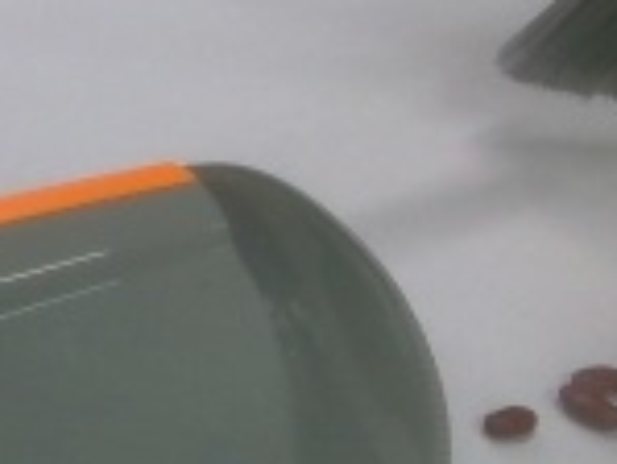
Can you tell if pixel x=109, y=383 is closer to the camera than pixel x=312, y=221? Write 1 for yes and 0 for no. 1
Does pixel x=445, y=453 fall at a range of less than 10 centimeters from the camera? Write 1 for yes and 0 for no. 0
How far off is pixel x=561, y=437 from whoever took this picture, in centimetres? 22.5 centimeters.
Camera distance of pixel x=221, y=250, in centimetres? 24.1 centimeters.
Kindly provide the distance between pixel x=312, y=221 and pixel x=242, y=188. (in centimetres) 2.7 centimeters.
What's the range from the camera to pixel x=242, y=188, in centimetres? 24.6 centimeters.
